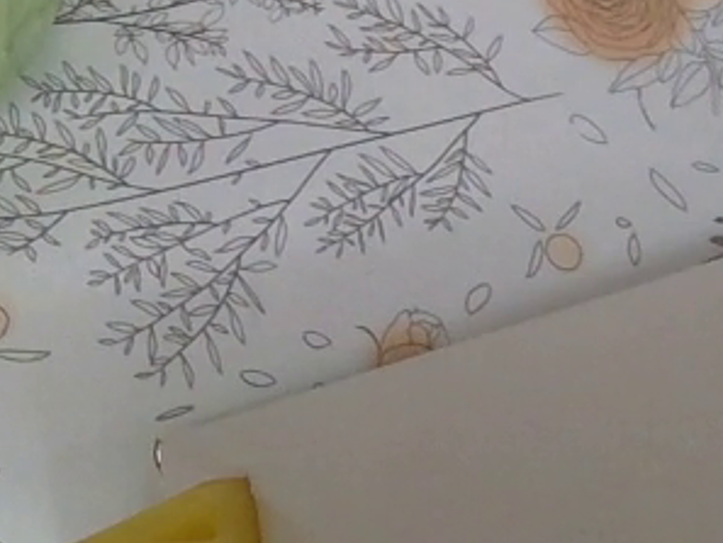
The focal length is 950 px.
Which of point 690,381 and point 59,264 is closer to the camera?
point 59,264

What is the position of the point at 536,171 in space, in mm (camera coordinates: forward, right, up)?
(236, 42, 25)

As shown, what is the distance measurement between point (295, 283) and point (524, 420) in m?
0.060

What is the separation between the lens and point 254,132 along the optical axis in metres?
0.217

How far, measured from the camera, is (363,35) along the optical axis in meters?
0.232

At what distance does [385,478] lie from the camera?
0.205m

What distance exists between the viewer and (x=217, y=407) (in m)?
0.200

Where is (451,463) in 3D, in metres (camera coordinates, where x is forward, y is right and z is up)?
(0.213, 0.019, -0.041)

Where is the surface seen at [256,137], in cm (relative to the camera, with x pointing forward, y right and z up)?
(21.7, -2.4, 3.1)

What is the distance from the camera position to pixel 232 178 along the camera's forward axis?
0.213 m

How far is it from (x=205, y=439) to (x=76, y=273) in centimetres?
4.4

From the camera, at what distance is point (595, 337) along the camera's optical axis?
0.232 m

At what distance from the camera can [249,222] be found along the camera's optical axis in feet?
0.694

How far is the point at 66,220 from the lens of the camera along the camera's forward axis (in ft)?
0.655

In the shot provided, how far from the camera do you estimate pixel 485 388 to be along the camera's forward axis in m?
0.219

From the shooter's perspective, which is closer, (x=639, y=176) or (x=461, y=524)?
(x=461, y=524)

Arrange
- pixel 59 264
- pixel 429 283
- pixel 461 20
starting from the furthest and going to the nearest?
pixel 461 20, pixel 429 283, pixel 59 264

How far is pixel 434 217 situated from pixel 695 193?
71mm

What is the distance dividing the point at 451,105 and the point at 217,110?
58mm

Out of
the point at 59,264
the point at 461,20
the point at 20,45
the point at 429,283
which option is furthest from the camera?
the point at 461,20

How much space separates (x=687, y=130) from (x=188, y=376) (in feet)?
0.471

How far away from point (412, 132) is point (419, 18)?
3.2 centimetres

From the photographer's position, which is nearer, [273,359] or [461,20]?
[273,359]
